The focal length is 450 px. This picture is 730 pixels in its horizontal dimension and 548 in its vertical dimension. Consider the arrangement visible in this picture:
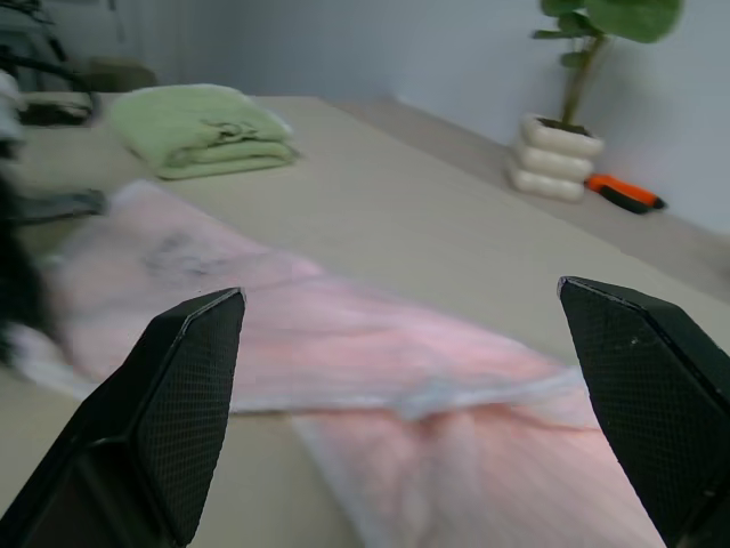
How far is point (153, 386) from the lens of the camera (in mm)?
61

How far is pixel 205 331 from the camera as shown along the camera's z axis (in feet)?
0.26

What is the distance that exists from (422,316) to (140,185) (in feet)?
0.89

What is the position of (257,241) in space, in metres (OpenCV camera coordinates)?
(-0.077, -0.025, 0.341)

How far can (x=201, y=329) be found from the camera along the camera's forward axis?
0.253ft

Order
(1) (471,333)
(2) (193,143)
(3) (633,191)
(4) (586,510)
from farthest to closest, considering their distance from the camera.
(3) (633,191)
(2) (193,143)
(1) (471,333)
(4) (586,510)

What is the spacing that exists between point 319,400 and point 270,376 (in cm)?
2.8

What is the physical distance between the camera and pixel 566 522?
188mm

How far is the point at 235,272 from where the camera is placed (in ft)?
0.99

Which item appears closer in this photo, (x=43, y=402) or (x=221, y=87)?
(x=43, y=402)

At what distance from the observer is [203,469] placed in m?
0.07

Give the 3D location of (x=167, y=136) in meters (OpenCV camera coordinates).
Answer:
(-0.174, -0.125, 0.406)

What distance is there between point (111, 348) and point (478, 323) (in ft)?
0.70

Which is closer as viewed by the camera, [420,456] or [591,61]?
[420,456]

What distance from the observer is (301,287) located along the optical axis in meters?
0.30

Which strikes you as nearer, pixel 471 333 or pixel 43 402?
pixel 43 402

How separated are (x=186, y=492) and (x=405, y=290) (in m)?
0.26

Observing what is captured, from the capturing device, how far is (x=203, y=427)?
75 millimetres

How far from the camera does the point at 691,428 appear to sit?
61mm

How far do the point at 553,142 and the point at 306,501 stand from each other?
19.58 inches

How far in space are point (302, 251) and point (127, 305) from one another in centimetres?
12.7

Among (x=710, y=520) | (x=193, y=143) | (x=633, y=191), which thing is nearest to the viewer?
(x=710, y=520)

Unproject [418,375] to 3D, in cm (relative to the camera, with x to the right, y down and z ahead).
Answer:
(3.2, 5.4, 24.3)
